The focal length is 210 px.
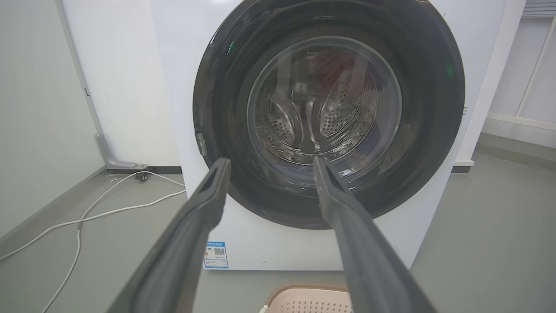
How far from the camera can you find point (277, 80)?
425 millimetres

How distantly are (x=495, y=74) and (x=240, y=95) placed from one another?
3.992 feet

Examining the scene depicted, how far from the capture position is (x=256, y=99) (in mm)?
429

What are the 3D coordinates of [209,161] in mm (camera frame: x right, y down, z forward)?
(-135, 22, 425)

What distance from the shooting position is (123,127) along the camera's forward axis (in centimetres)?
104.5

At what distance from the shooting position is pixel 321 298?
0.47 metres

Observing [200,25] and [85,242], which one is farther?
[85,242]

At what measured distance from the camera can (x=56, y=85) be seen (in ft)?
2.71

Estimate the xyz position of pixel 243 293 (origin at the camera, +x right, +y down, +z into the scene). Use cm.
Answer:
(-9.4, 40.1, 58.9)

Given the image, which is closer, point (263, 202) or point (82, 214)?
point (263, 202)

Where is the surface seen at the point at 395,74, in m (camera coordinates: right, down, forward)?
(0.212, -0.136, 0.378)

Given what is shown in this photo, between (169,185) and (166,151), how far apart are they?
17.6 centimetres

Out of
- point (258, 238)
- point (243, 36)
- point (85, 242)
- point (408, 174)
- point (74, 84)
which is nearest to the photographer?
point (243, 36)

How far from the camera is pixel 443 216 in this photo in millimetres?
849

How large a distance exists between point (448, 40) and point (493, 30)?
11.7 centimetres

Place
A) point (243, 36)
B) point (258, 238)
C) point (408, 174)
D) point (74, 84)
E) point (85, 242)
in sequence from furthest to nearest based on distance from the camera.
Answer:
point (74, 84) → point (85, 242) → point (258, 238) → point (408, 174) → point (243, 36)

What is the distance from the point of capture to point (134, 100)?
985mm

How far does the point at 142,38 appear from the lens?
34.21 inches

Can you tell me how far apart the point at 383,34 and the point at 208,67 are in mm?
294

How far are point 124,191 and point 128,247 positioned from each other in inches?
15.93

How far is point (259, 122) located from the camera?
0.46m

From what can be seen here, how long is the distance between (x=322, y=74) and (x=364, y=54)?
0.08 meters
